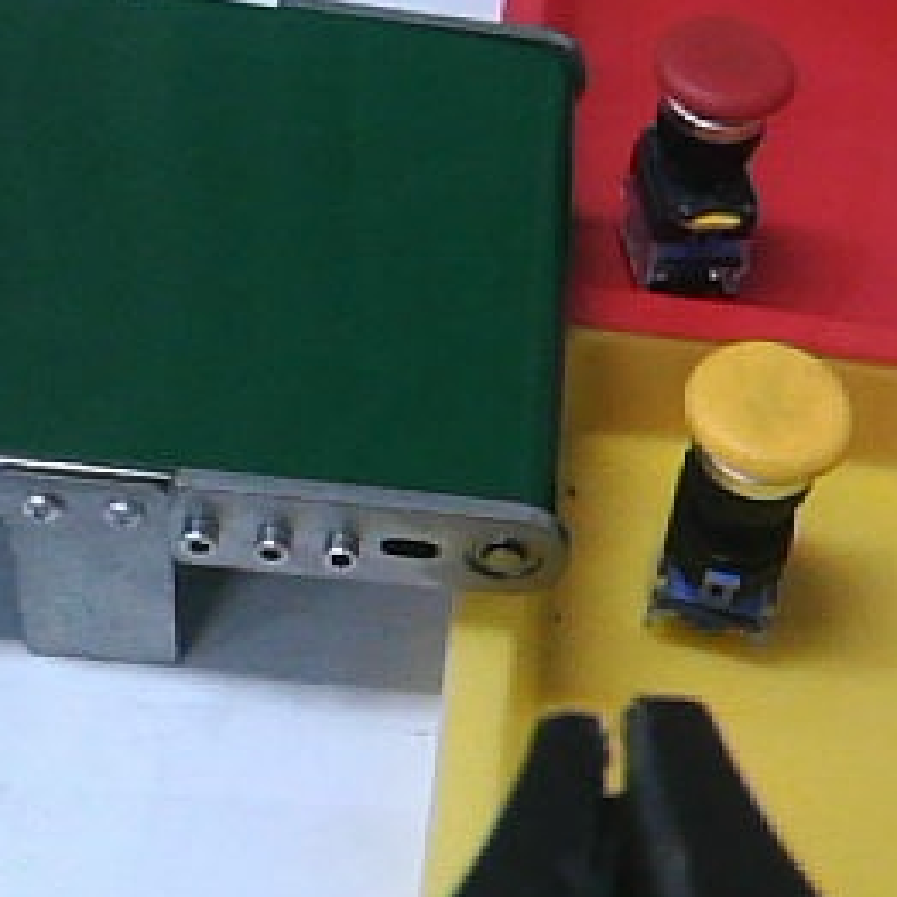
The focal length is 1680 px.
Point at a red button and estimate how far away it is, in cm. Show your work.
Position in the image: (724, 70)
Edge pixels: (659, 70), (792, 70)
Size in the image = 792 − 659 = 133 px
Actual size ≈ 3.5 cm
Depth = focal length × actual size ÷ size in the image = 1680 × 3.5 ÷ 133 = 44.2 cm
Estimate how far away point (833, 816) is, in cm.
38.7
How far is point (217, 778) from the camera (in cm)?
37.1
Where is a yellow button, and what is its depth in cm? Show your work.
Position in the image: (761, 402)
Edge pixels: (686, 414), (850, 414)
Size in the image = 850 − 686 = 164 px
Actual size ≈ 3.6 cm
Depth = focal length × actual size ÷ size in the image = 1680 × 3.6 ÷ 164 = 36.9 cm
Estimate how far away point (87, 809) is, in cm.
36.2
